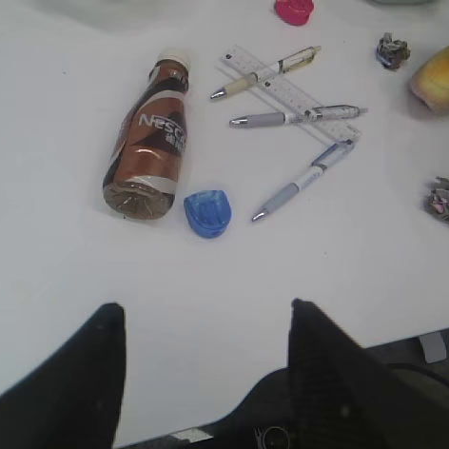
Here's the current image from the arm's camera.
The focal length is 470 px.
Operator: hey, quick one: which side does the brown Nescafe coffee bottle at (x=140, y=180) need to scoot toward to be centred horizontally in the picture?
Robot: right
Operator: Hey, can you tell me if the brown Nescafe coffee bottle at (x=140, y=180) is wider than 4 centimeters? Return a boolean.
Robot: true
